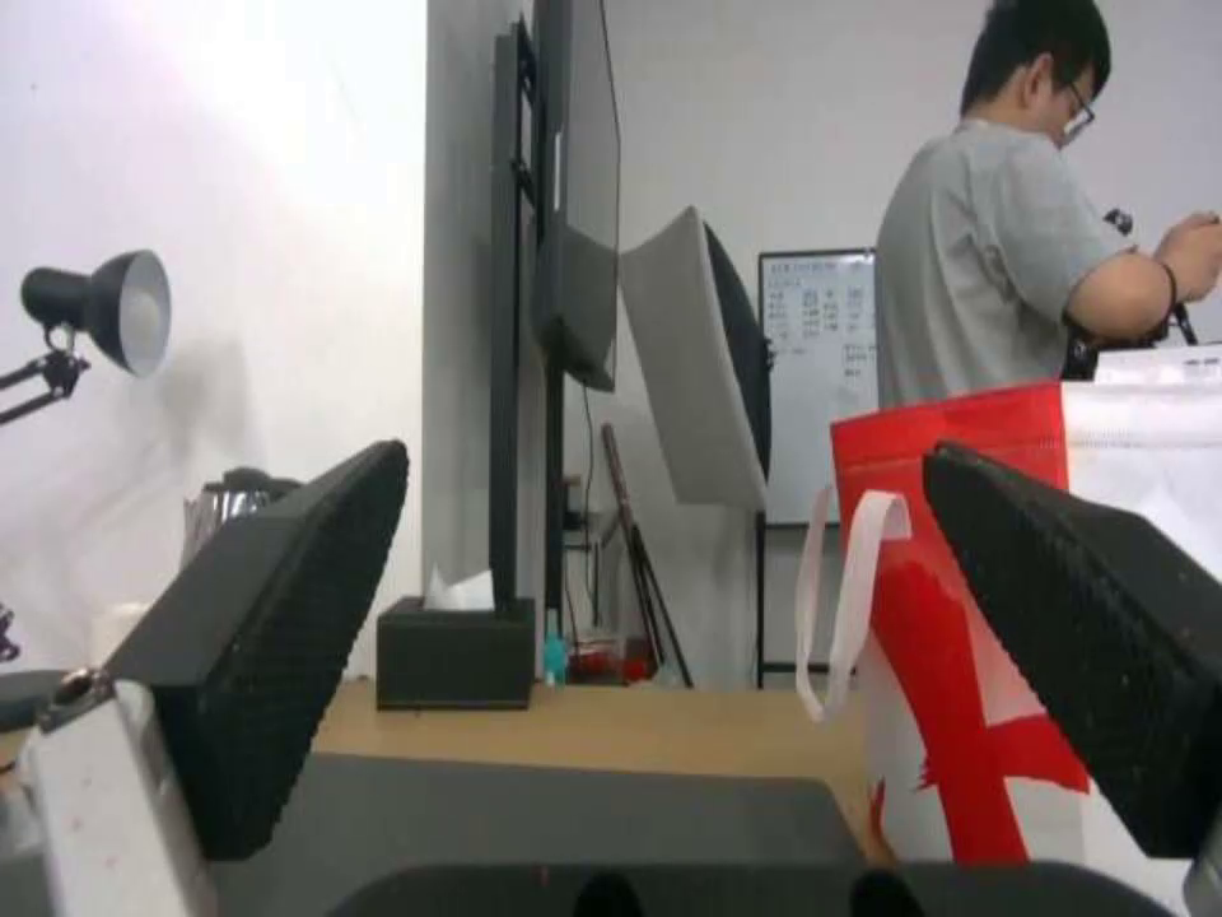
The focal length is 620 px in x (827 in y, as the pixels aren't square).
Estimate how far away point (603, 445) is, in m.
2.988
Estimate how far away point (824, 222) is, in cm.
301.0
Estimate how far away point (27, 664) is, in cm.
95.4
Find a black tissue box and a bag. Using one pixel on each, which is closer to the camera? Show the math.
Black tissue box: at (443, 660), depth: about 81.7 cm
Bag: at (978, 781), depth: about 34.7 cm
Depths: 34.7 < 81.7
Closer: bag
